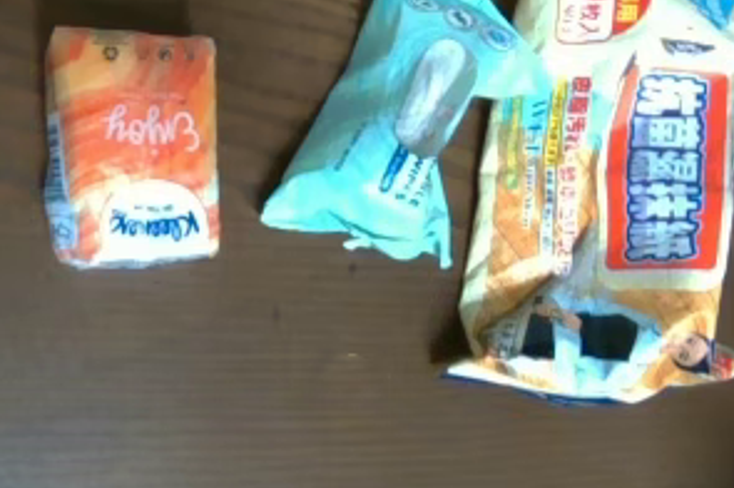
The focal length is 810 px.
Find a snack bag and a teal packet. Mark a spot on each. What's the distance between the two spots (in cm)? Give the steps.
Snack bag: pixel (648, 8), depth ~ 30.9 cm
Teal packet: pixel (444, 53), depth ~ 29.2 cm
Difference in the image plane ~ 8.6 cm
Depth difference = 30.9 - 29.2 = 1.7 cm
Straight-line distance = sqrt(difference in the image plane**2 + depth difference**2) = sqrt(8.6**2 + 1.7**2) = 8.8 cm
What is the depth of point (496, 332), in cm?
32.5
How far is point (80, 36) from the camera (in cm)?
25.4
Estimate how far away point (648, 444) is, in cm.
40.1
